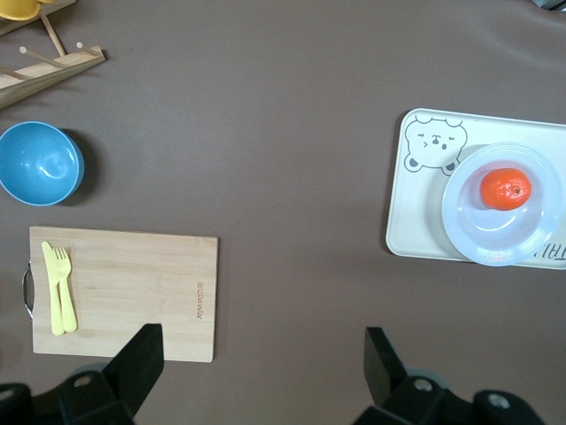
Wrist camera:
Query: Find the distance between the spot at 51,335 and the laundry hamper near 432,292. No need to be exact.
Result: This photo doesn't show any laundry hamper.
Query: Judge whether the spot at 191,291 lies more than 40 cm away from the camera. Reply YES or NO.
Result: YES.
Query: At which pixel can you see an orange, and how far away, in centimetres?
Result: 506,189, 57 cm
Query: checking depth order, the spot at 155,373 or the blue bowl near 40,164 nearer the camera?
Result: The spot at 155,373.
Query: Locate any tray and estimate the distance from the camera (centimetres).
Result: 416,221, 63 cm
